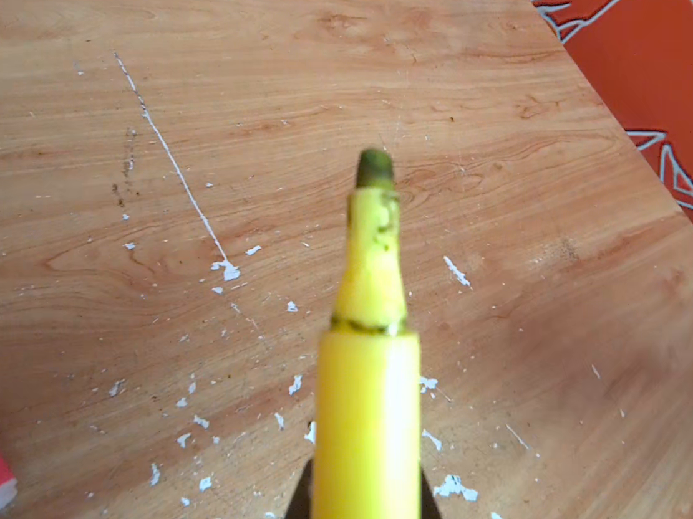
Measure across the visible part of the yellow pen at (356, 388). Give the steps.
Physical size ≈ 1.4 cm
Edges: (317, 388), (420, 389)
Size in pixels = √((420 − 317)² + (389 − 388)²) = 103 px
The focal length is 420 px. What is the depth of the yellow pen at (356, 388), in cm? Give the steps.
Distance from the camera = focal length × physical size / size in pixels = 420 × 1.4 / 103 = 5.7 cm
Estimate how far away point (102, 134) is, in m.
0.270
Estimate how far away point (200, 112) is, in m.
0.307
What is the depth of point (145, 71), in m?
0.304
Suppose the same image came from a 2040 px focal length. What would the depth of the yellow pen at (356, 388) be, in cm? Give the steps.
Distance from the camera = focal length × physical size / size in pixels = 2040 × 1.4 / 103 = 27.7 cm
